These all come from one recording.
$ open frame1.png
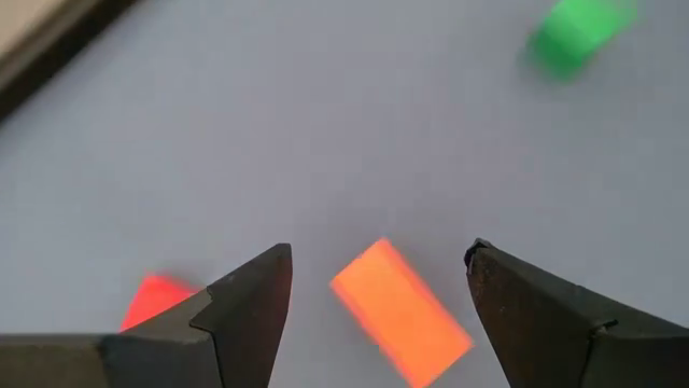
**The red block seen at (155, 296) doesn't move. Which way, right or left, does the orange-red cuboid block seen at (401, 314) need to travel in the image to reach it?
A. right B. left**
B

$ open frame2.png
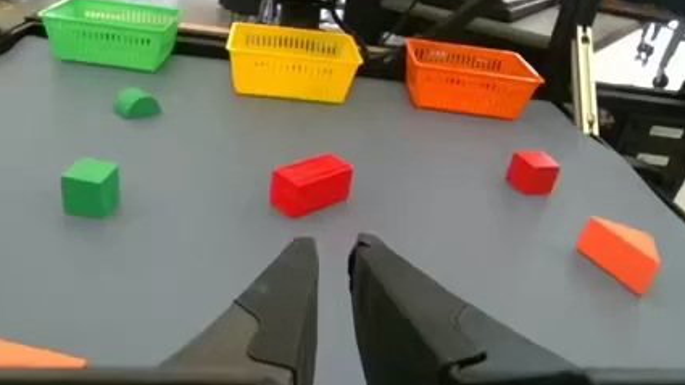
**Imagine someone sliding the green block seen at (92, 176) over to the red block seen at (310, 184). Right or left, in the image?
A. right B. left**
A

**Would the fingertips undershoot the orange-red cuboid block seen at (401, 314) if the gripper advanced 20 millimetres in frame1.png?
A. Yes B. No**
A

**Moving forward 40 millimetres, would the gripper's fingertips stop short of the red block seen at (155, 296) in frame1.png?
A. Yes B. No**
A

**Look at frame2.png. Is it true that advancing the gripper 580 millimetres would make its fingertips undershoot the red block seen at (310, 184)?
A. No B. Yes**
A

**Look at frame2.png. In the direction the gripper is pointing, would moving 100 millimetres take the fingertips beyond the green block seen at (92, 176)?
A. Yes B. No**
B

